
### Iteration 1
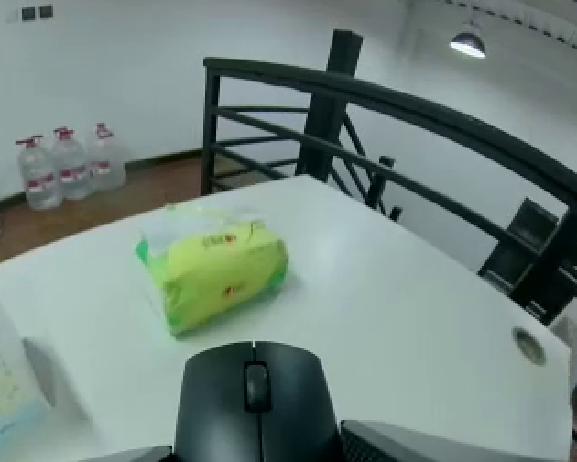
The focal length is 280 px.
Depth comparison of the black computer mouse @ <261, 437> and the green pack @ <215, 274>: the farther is the green pack.

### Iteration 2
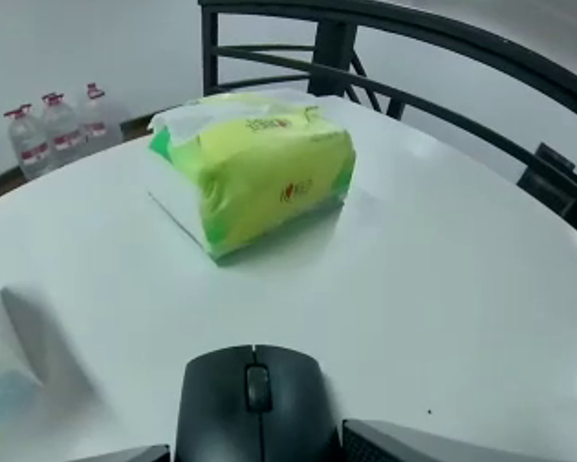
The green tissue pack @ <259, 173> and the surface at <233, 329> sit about 87 mm from each other.
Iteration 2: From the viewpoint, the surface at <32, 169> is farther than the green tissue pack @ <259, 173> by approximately 1330 mm.
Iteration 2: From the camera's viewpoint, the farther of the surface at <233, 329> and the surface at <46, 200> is the surface at <46, 200>.
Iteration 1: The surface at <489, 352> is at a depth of 285 mm.
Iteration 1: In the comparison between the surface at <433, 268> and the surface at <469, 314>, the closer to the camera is the surface at <469, 314>.
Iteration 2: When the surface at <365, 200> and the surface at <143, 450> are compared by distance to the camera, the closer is the surface at <143, 450>.
